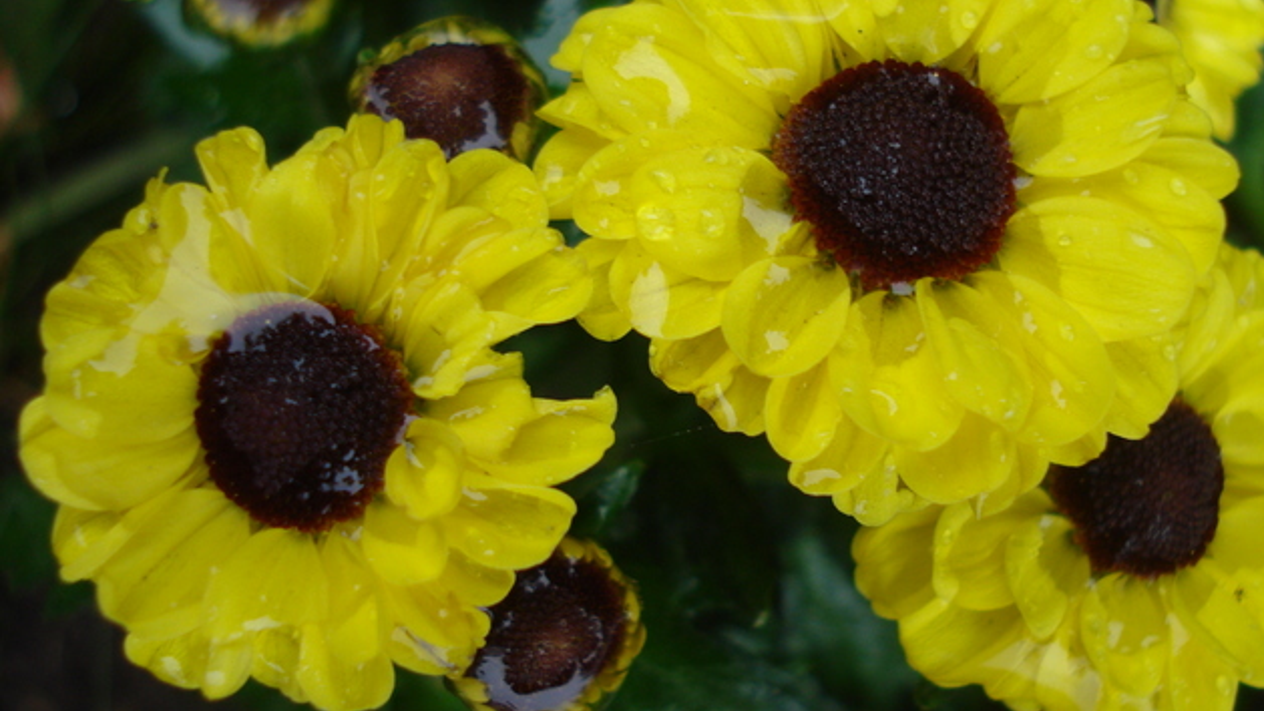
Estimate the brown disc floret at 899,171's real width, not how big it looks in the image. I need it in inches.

About 0.8 inches across.

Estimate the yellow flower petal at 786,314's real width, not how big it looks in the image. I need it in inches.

About 0.4 inches across.

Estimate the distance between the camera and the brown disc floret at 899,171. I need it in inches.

Its depth is about 5.4 inches.

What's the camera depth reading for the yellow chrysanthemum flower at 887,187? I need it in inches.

Close to 5.4 inches.

